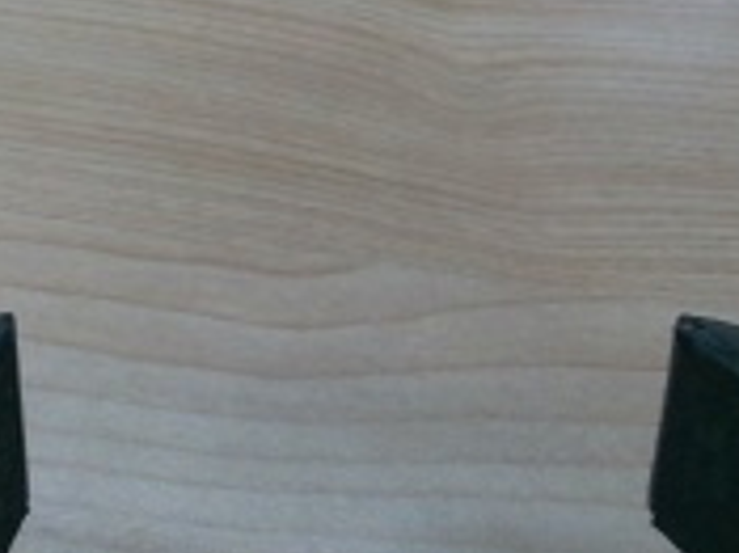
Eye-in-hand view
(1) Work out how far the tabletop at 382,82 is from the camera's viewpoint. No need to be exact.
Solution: 18 cm
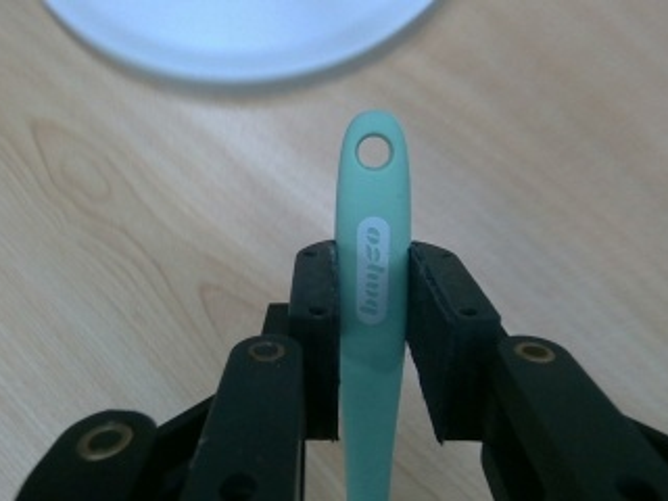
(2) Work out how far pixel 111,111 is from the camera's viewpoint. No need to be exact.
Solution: 19 cm
